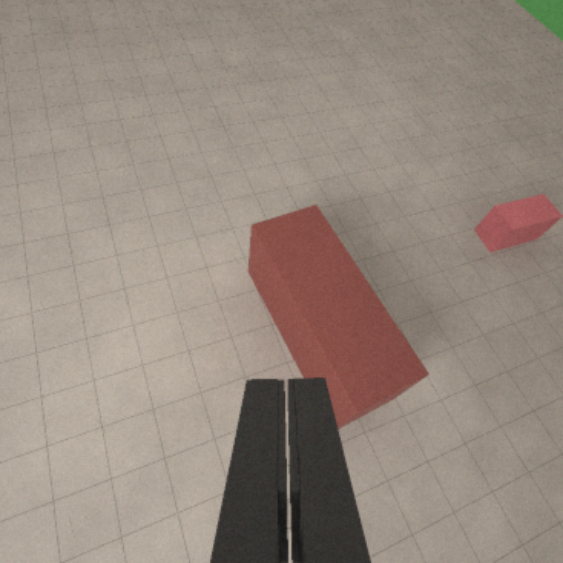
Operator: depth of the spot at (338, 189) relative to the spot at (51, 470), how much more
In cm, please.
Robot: 15.3 centimetres
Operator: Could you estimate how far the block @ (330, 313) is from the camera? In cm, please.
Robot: 25.4 centimetres
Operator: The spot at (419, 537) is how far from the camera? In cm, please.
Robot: 25.1 centimetres
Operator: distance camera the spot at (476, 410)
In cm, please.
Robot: 29.8 centimetres
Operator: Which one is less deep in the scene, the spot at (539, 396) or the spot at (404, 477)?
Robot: the spot at (404, 477)
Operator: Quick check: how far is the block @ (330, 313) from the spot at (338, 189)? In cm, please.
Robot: 18.8 centimetres
